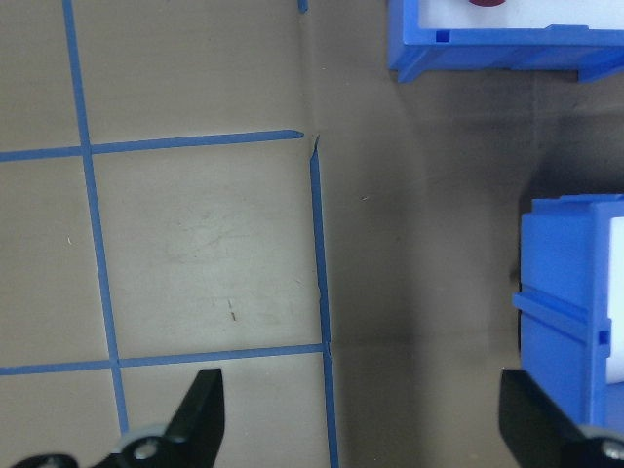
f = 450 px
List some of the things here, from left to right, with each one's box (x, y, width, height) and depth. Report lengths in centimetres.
- blue plastic bin: [388, 0, 236, 82], 35.3 cm
- blue plastic bin: [514, 195, 110, 237], 40.3 cm

